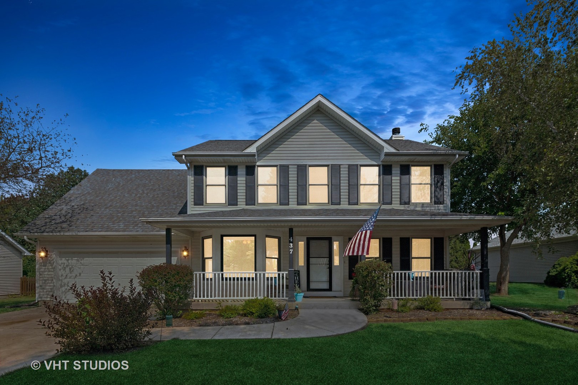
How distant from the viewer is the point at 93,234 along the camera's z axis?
1445cm

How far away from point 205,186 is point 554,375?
461 inches

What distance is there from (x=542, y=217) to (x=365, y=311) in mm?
6766

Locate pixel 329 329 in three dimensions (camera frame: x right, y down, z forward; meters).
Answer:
(0.98, 3.34, 9.27)

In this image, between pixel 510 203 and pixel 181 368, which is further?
pixel 510 203

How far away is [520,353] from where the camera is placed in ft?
23.8

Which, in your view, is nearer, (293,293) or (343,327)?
(343,327)

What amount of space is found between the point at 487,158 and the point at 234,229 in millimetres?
13262

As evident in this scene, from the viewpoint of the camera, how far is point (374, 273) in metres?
11.4

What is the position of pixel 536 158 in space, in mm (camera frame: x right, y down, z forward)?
(8301, -1157, 12844)

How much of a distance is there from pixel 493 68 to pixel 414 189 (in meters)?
4.94

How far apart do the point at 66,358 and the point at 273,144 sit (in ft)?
32.2

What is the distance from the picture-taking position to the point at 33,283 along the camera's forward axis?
2289 cm

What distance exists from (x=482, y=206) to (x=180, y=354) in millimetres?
17043

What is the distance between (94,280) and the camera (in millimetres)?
15141

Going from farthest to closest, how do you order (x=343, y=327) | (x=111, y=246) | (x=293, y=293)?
(x=111, y=246)
(x=293, y=293)
(x=343, y=327)

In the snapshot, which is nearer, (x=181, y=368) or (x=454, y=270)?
(x=181, y=368)

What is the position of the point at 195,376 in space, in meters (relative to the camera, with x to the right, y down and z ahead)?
(-1.46, 2.87, 5.95)

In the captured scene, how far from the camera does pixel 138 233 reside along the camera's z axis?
14578 mm

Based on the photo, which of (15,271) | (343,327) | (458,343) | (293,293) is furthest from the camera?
(15,271)

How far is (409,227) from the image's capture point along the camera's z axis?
12844 millimetres

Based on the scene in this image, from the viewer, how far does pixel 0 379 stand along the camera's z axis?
582 centimetres

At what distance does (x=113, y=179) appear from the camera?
18.7 m
